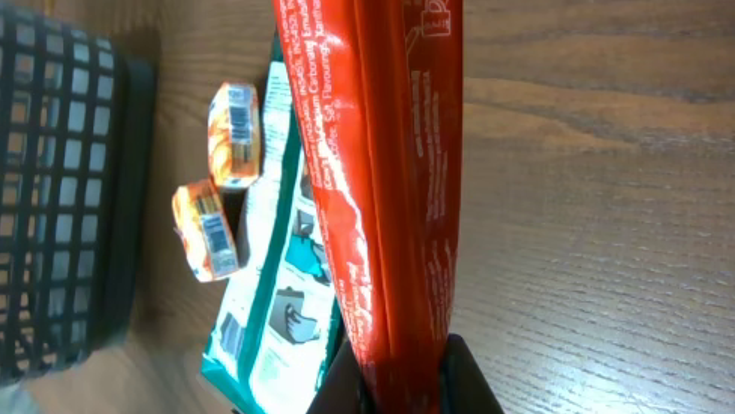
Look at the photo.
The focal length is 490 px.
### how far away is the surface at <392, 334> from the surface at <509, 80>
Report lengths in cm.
Roughly 20 centimeters

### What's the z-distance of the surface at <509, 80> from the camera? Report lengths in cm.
Roughly 24 centimeters

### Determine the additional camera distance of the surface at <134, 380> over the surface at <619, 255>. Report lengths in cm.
Roughly 34 centimeters

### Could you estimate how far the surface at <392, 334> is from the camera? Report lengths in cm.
Roughly 7 centimeters

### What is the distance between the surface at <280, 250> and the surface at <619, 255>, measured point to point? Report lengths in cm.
Roughly 22 centimeters

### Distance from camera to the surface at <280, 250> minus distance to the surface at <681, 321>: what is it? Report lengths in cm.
Roughly 16 centimeters

